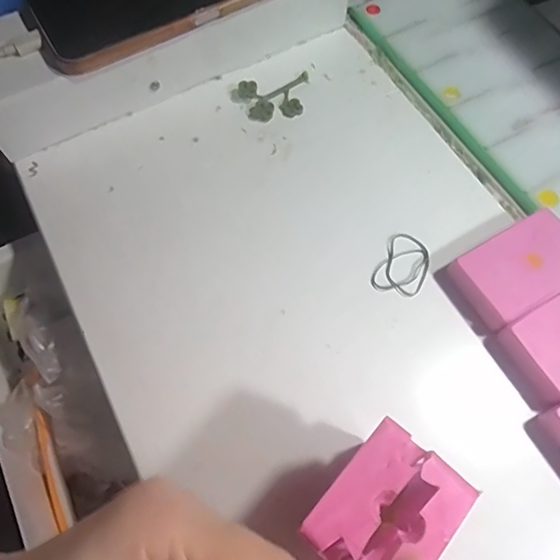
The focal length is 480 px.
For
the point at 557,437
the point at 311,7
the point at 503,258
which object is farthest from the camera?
the point at 311,7

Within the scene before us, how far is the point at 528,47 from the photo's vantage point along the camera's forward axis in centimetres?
34.1

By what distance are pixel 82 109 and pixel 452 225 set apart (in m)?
0.241

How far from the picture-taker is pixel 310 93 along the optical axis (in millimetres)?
335

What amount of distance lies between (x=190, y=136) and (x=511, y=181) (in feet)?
0.677

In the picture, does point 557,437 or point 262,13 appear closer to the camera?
point 557,437

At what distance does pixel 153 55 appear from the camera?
29.7cm

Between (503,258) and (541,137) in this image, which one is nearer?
(503,258)

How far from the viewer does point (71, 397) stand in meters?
0.303

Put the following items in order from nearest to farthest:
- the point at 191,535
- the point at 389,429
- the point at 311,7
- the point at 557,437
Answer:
the point at 191,535
the point at 389,429
the point at 557,437
the point at 311,7

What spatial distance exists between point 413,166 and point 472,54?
102 millimetres

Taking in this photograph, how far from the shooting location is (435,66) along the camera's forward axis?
0.335 meters

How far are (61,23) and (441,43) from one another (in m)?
0.260

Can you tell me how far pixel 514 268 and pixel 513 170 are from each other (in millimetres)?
78

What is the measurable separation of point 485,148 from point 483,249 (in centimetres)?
8.3

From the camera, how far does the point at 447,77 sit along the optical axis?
0.331 m

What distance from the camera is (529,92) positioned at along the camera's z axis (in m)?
0.325

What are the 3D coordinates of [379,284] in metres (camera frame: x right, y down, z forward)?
(0.057, 0.002, 0.276)

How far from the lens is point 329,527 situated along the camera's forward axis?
0.539 feet

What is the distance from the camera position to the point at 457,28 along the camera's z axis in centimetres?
34.8

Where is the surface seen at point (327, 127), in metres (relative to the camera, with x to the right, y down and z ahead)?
(0.032, -0.101, 0.322)

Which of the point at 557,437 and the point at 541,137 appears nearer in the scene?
the point at 557,437

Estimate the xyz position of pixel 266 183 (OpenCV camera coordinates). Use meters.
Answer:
(-0.009, -0.061, 0.307)
